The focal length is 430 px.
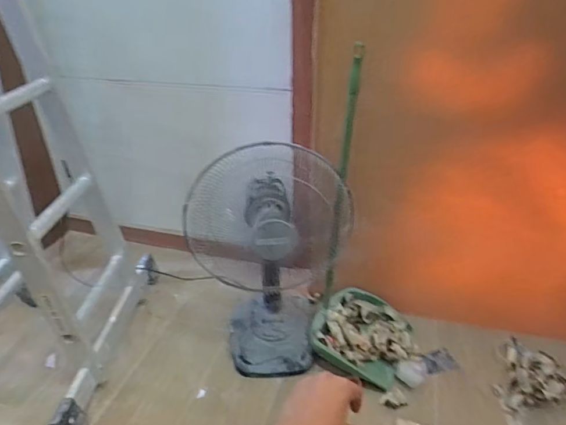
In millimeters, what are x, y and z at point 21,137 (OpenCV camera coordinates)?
(-1018, -290, 1656)

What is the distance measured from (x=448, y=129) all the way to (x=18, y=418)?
1.410m

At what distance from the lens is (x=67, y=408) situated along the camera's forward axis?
3.281 ft

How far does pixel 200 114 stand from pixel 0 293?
2.680 feet

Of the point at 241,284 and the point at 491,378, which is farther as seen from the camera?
the point at 241,284

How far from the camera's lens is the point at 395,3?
1.180 meters

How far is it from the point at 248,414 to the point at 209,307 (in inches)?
15.82

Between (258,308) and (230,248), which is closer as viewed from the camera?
(230,248)

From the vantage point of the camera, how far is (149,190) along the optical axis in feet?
5.523

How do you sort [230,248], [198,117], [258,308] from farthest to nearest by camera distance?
[198,117], [258,308], [230,248]

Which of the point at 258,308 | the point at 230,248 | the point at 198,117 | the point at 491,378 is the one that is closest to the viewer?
the point at 230,248

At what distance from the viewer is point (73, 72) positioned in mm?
1496

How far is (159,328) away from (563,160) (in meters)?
1.208

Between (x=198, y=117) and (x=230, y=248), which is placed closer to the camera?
(x=230, y=248)

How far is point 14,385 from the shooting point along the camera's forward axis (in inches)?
46.24

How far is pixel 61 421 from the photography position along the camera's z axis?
3.177 ft

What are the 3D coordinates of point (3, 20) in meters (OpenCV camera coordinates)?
(-0.656, -0.452, 1.001)

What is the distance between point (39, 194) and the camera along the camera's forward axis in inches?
68.30

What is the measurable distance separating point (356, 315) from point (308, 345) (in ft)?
0.633

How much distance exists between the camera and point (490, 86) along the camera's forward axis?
107.2cm

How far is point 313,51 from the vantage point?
108.8 centimetres

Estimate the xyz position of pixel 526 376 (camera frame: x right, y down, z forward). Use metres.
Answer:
(0.617, 0.416, 1.080)

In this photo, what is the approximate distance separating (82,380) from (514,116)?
4.127 ft
